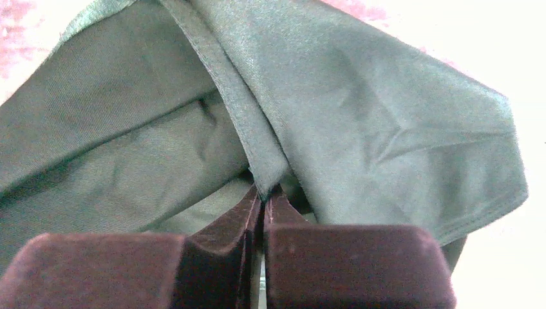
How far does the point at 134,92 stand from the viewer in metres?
0.150

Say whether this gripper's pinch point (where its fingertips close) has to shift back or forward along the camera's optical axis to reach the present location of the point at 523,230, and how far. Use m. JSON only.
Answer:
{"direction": "forward", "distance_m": 0.034}

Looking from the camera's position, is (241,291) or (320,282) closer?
(320,282)

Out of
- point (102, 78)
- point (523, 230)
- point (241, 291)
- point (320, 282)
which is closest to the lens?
point (320, 282)

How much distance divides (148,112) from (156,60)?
0.095 ft

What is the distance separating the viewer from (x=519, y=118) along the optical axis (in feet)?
0.560

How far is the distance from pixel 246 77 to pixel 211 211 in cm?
8.1

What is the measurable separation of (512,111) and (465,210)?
0.070 m

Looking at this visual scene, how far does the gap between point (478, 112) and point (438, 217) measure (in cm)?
6.3

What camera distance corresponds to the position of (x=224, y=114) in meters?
0.159

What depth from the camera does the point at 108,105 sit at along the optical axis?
14.8 centimetres

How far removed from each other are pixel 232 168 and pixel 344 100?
0.072m

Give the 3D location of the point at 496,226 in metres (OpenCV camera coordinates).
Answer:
(0.144, 0.049, 0.182)

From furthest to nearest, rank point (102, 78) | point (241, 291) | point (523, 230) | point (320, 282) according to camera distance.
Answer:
1. point (523, 230)
2. point (102, 78)
3. point (241, 291)
4. point (320, 282)

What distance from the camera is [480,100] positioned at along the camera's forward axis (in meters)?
0.155

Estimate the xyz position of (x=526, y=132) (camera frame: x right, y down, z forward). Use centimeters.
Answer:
(15.5, -1.3, 17.2)

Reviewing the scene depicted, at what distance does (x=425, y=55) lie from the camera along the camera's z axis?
0.500ft

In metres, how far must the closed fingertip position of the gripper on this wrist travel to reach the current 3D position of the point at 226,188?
0.030

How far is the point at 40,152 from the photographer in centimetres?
14.5

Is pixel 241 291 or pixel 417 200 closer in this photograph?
pixel 241 291

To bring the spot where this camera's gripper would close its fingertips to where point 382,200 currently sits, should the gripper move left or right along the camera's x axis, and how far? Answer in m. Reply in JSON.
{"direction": "right", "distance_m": 0.064}

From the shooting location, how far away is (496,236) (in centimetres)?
18.4

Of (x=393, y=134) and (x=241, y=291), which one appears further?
(x=393, y=134)

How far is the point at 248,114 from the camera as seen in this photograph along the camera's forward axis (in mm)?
136

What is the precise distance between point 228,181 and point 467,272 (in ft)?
0.566

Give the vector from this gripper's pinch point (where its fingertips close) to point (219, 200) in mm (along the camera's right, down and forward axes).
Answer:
(-29, 9, 17)

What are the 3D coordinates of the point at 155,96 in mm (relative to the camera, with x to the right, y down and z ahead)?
(-67, -31, 151)
